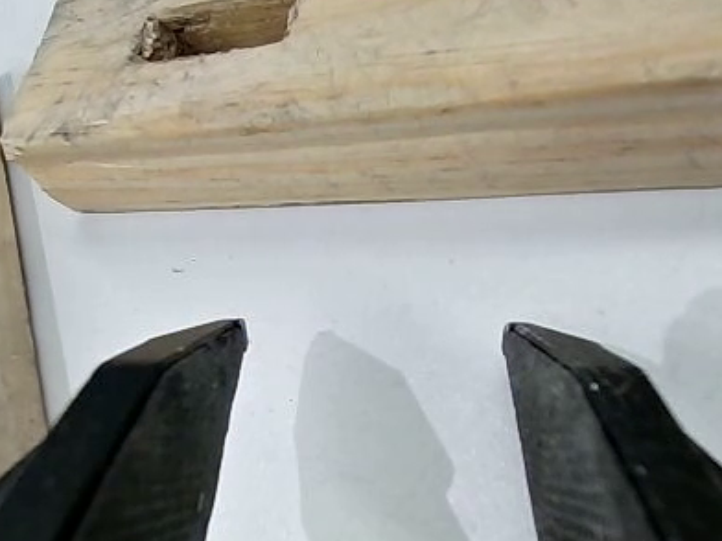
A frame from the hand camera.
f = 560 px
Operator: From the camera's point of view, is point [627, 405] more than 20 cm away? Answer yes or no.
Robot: No
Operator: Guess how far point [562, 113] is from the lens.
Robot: About 9.2 cm
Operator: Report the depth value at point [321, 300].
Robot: About 12.3 cm
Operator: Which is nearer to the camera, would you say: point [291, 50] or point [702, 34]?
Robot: Point [702, 34]
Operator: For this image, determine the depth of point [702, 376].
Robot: About 9.1 cm
